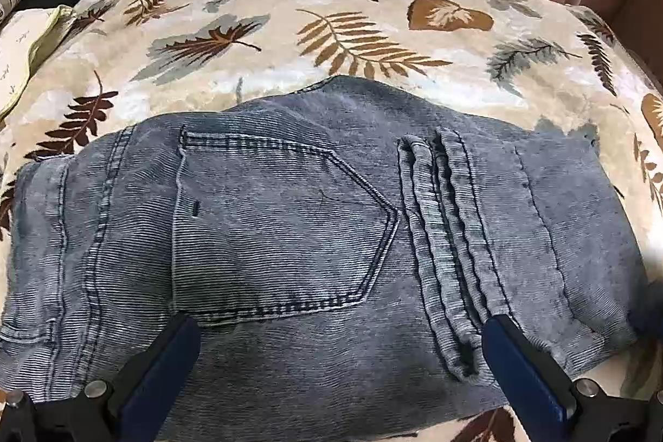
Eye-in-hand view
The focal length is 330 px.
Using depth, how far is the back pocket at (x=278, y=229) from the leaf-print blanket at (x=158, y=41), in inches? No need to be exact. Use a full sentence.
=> The 3D distance between the back pocket at (x=278, y=229) and the leaf-print blanket at (x=158, y=41) comes to 13 in.
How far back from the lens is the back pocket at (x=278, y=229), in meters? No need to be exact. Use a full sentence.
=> From the lens, the back pocket at (x=278, y=229) is about 0.17 m away.
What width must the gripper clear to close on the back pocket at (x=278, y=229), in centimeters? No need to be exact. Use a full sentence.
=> To fit around the back pocket at (x=278, y=229), the fingers should spread 12 cm.
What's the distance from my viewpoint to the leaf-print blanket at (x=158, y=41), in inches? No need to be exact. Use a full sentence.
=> In camera coordinates, the leaf-print blanket at (x=158, y=41) has a depth of 13 in.
